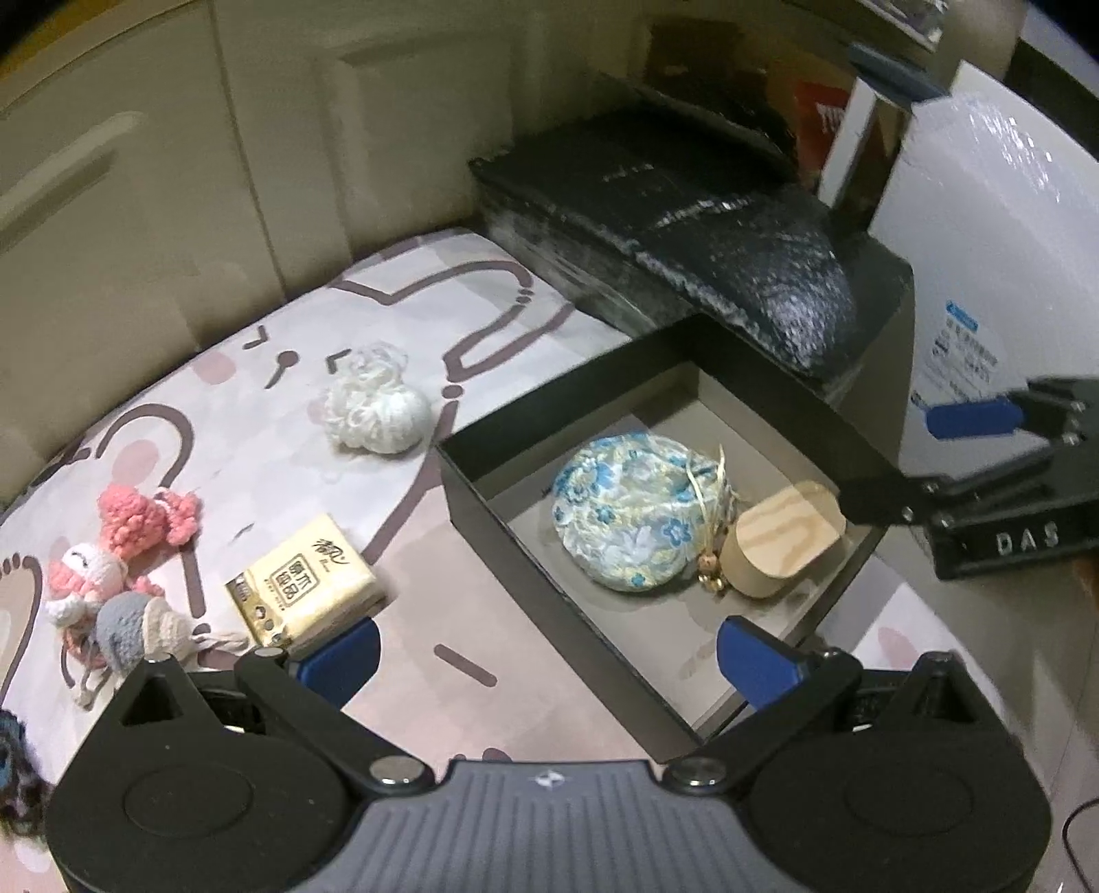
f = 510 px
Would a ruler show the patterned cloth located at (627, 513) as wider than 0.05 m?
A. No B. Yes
B.
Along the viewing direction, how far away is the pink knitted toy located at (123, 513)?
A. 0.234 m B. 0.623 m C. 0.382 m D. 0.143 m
A.
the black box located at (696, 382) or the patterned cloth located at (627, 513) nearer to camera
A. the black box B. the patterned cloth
B.
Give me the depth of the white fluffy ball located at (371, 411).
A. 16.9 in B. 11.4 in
B.
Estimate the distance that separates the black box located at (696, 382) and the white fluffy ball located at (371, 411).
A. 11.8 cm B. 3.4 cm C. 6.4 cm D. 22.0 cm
D.
